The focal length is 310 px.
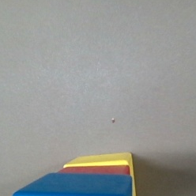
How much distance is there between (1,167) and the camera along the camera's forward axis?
0.944 feet

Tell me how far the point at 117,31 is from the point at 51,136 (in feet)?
0.36

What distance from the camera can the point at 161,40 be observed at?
269 mm

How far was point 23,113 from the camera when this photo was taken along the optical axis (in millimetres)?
287

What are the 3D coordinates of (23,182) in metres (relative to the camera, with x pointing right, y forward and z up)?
(-0.070, 0.284, -0.080)

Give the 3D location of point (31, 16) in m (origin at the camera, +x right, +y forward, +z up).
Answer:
(-0.061, 0.290, 0.074)

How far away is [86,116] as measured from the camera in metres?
0.28

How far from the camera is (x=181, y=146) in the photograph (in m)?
0.26

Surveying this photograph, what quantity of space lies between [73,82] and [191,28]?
0.11m

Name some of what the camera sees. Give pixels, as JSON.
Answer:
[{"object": "red cube", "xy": [94, 168]}]

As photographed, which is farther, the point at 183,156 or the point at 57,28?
the point at 57,28

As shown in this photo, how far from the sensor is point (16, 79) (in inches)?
11.38

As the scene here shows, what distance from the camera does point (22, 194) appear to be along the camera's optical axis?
0.12 meters

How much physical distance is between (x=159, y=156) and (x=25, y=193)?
16.5 centimetres

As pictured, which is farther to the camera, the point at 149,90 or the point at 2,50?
the point at 2,50

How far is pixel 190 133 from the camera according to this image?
0.26 meters

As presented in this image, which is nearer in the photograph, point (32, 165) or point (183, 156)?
point (183, 156)

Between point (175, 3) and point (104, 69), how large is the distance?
3.23 inches
